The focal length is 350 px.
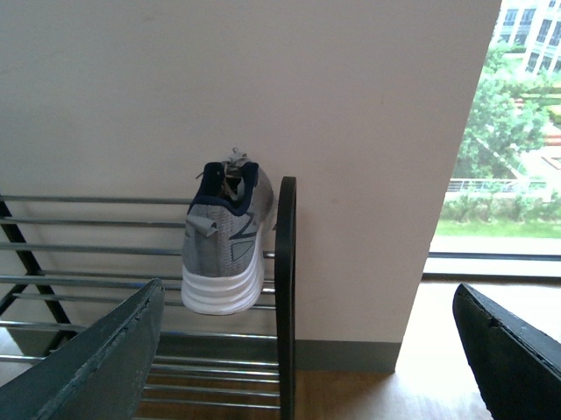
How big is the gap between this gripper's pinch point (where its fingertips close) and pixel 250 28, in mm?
404

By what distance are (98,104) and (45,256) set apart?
0.338m

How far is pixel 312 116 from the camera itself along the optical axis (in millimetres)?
474

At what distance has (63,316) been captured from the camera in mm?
712

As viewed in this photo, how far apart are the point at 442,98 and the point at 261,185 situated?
0.265m

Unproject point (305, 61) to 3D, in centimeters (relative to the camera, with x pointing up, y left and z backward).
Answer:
(19.2, -3.1, -43.6)

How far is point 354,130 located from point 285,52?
13.9 cm

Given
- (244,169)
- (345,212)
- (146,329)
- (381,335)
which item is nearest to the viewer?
(146,329)

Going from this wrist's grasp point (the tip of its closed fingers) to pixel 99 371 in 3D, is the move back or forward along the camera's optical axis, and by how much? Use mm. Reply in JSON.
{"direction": "back", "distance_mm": 31}

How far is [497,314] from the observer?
8.3 cm

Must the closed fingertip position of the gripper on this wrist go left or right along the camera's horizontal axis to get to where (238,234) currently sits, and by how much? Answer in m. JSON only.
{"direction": "left", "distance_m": 0.048}

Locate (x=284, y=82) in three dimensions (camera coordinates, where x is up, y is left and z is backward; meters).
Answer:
(0.171, -0.005, -0.451)

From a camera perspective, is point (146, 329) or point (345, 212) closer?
point (146, 329)

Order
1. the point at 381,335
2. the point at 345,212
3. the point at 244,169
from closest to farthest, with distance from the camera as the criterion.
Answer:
the point at 244,169 → the point at 345,212 → the point at 381,335

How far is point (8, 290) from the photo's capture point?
2.157 feet

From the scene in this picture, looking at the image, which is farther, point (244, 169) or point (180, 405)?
point (180, 405)

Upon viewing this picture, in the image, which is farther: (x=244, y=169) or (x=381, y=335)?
(x=381, y=335)

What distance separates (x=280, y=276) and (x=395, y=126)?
28.8cm

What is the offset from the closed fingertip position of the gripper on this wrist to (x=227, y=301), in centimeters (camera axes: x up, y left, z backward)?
(-6.4, 6.0, -24.4)

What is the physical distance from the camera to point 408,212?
0.550 meters

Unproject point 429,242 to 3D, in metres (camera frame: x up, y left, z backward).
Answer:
(-0.048, -0.248, -0.577)

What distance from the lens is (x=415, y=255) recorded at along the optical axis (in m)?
0.595

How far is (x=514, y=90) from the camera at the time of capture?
2.765 ft

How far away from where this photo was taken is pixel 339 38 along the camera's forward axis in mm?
420

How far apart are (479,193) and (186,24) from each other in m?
0.973

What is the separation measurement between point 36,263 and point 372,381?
0.752 metres

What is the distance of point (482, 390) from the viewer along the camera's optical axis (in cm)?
8.7
